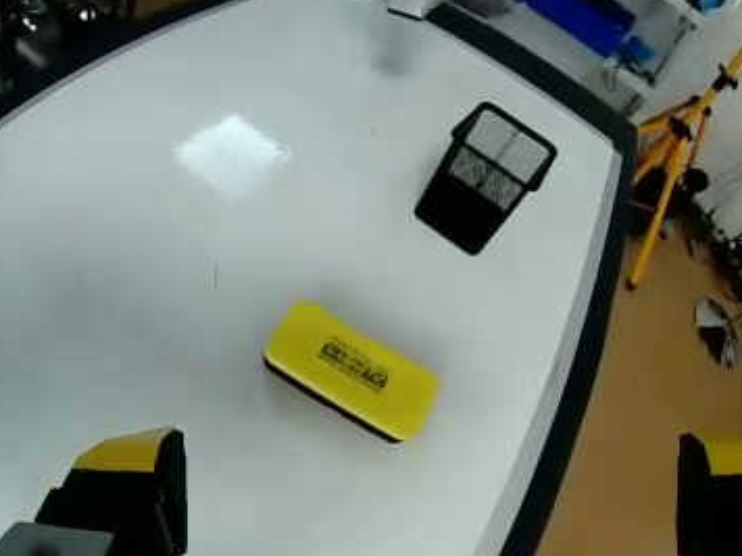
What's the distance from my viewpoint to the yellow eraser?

26.5 cm

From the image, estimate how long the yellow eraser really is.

11.0 cm

